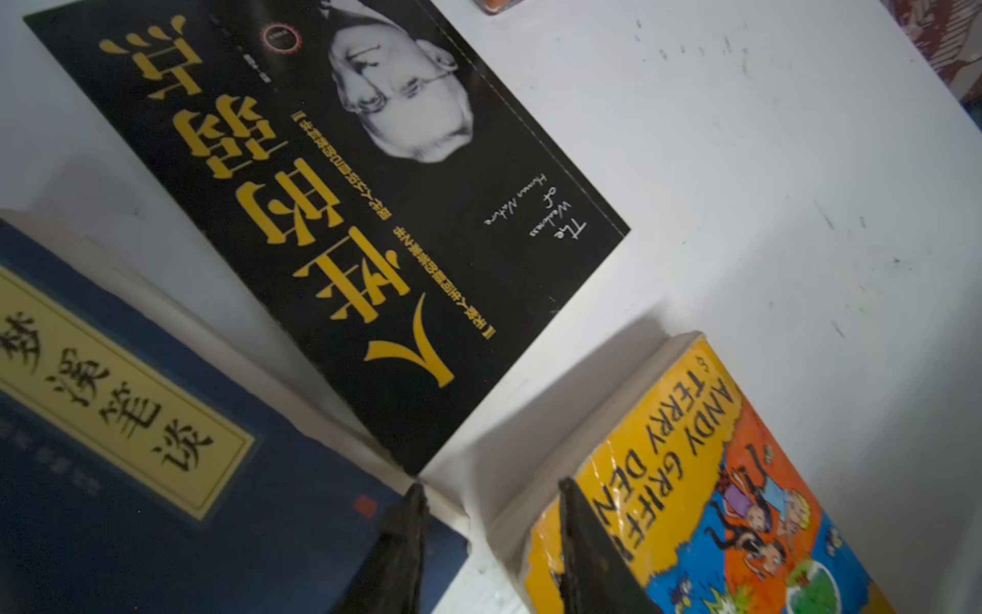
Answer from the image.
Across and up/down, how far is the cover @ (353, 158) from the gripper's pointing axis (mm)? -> The gripper should go 60mm to the left and 73mm up.
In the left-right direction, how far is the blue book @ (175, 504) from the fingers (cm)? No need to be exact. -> I'd say 11cm to the left.
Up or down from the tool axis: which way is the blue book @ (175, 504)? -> You'd move down.
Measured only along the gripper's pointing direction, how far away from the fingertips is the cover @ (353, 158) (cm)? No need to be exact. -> About 10cm.
